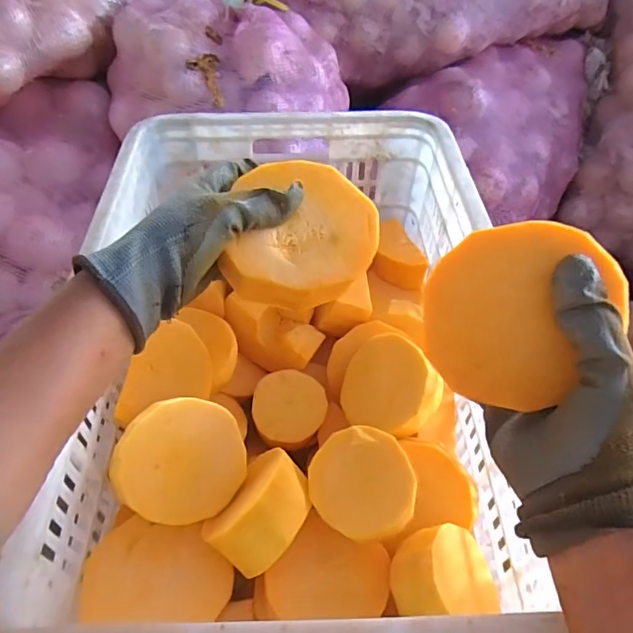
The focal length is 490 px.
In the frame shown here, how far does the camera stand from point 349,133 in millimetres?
575

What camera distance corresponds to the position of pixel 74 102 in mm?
781

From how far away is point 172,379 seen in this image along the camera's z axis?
442 mm

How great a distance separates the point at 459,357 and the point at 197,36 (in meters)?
0.656

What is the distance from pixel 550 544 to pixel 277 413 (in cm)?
28.7

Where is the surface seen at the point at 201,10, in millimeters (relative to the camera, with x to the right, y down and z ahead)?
(-177, -468, 757)

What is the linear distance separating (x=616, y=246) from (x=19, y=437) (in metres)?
1.068

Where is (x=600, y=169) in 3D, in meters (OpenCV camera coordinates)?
(0.504, -0.262, 0.880)

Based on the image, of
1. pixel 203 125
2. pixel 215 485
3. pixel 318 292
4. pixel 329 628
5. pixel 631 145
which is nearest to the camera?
pixel 329 628

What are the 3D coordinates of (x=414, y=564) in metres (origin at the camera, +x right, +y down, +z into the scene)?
(0.071, 0.179, 0.356)

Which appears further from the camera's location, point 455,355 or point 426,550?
point 426,550

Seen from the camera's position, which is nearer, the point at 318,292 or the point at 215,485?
the point at 318,292

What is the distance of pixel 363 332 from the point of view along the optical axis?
0.498 meters

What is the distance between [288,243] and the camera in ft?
1.141

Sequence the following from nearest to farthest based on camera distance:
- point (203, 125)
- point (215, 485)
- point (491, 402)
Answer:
point (491, 402) → point (215, 485) → point (203, 125)

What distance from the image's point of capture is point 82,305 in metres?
0.280

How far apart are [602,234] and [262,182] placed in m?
0.869

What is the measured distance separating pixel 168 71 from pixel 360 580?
66.6 cm

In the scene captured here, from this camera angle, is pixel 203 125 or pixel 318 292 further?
pixel 203 125

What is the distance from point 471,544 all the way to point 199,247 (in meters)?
0.308

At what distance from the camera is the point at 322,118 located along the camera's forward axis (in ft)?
1.855

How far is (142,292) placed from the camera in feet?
0.984

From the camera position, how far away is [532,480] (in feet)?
0.833
